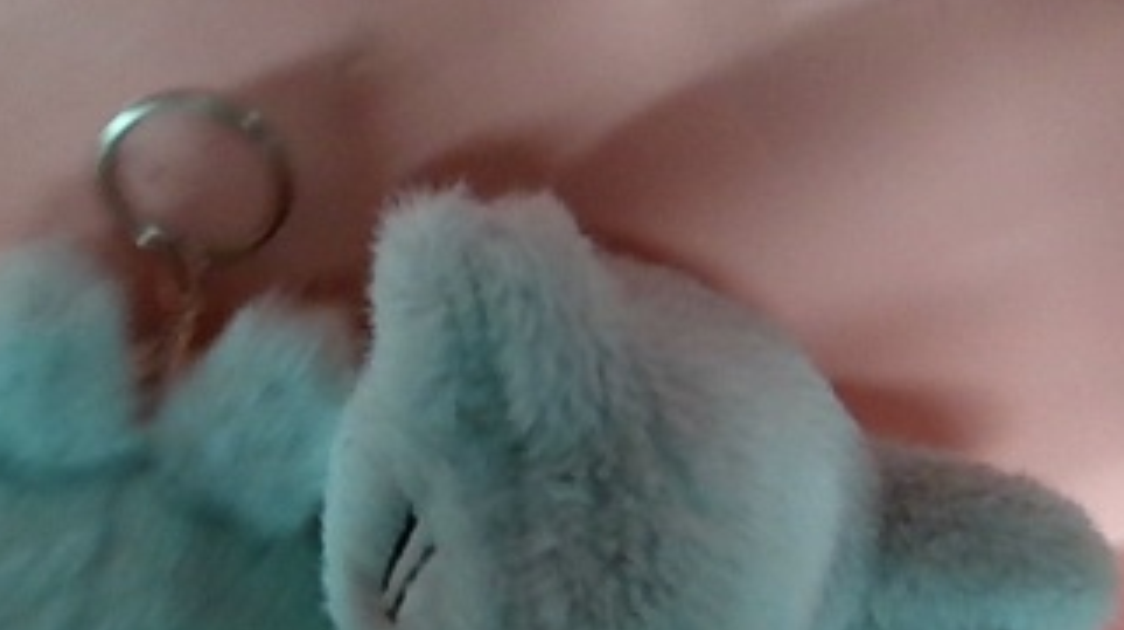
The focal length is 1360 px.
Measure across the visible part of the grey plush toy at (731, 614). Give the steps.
Actual size ~ 8.4 cm
Edge pixels: (334, 614), (1108, 614)
Apparent size = 1108 - 334 = 774 px
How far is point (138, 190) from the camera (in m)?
0.177
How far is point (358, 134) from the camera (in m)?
0.174
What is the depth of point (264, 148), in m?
0.175
